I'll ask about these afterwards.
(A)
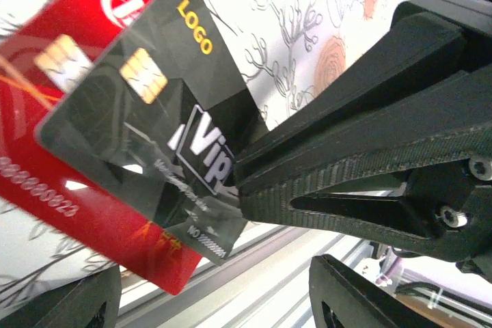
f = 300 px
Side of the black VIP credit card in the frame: left.
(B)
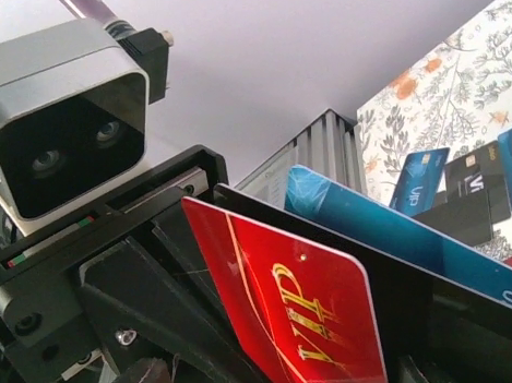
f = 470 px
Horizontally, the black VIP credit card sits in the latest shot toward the right.
